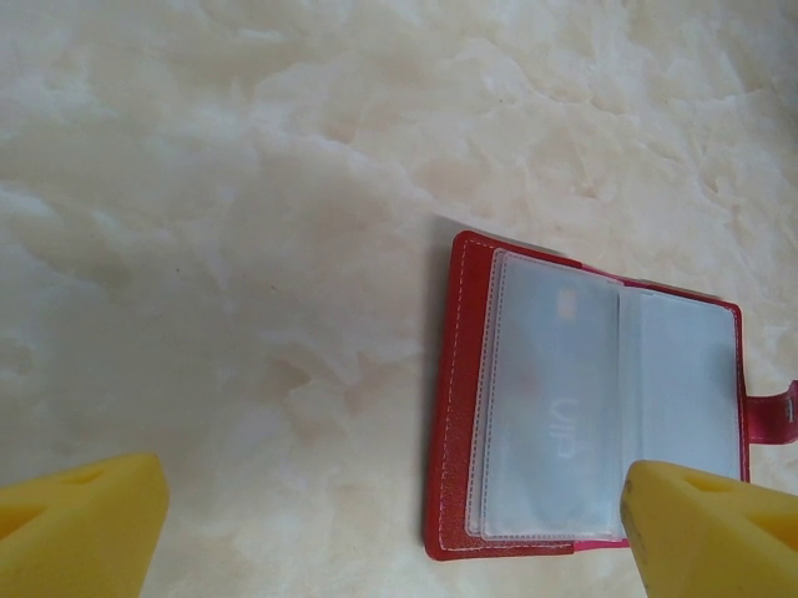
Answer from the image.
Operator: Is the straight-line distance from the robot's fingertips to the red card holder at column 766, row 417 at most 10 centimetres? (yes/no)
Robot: No
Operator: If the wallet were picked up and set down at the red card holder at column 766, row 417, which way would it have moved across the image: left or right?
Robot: Right
